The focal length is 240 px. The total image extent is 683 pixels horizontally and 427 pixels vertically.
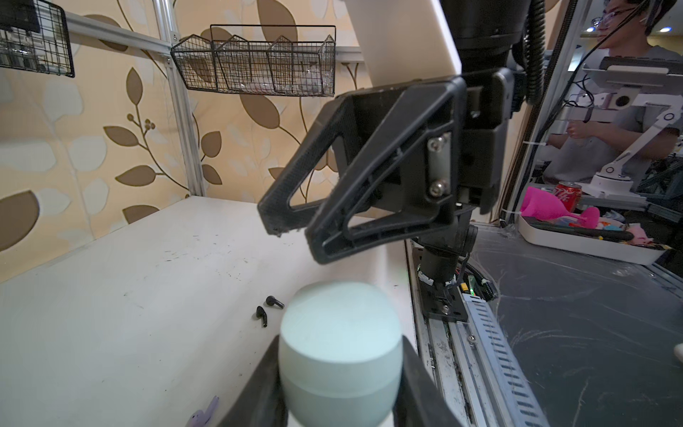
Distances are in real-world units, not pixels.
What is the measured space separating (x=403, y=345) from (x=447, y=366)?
0.300 metres

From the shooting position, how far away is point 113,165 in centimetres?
59.4

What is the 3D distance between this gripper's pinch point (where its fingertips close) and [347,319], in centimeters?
2.7

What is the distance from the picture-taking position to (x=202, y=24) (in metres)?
0.677

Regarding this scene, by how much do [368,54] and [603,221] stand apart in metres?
0.896

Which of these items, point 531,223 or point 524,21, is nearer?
point 524,21

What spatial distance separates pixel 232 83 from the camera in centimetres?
67.0

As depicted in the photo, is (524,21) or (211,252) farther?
(211,252)

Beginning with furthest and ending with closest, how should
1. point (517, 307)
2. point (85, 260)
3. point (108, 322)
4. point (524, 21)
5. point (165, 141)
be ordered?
point (165, 141) → point (85, 260) → point (517, 307) → point (108, 322) → point (524, 21)

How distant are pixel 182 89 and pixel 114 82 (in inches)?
7.12

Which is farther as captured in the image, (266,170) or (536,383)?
(266,170)

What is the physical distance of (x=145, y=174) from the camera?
677mm

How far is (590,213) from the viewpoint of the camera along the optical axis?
66.5 cm

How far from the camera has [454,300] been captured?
412 mm

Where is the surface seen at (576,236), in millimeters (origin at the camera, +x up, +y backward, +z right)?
(-52, -578, 573)

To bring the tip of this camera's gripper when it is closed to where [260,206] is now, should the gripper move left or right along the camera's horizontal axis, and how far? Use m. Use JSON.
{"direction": "left", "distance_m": 0.034}

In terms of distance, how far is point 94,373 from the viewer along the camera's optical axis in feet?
0.941

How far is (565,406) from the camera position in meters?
0.276

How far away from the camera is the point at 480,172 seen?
115 millimetres

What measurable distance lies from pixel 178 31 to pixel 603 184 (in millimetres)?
1595

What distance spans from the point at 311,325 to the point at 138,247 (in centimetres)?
63.1

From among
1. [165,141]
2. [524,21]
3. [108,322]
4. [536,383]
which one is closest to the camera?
[524,21]

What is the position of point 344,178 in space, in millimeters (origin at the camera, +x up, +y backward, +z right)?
(12, -89, 1)

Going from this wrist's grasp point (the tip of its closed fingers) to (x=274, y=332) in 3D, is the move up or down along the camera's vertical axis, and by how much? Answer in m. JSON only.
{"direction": "down", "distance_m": 0.112}

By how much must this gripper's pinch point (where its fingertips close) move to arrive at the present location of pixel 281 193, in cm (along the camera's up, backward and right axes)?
(5.9, -1.2, -2.6)

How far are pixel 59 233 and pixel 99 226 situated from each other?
72mm

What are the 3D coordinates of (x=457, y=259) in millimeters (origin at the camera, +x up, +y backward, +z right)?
(-75, -411, 200)
